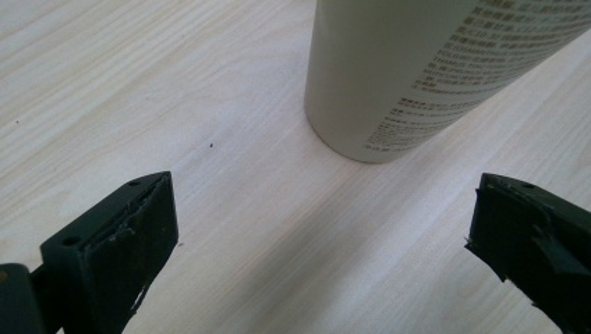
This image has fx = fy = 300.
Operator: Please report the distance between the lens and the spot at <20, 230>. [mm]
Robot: 165
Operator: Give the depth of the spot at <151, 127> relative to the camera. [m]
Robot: 0.180
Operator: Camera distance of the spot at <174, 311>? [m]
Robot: 0.156
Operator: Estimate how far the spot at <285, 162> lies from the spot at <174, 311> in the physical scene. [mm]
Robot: 98
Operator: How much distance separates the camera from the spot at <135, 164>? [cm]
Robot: 17.4
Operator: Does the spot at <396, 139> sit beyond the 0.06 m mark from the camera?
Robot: yes
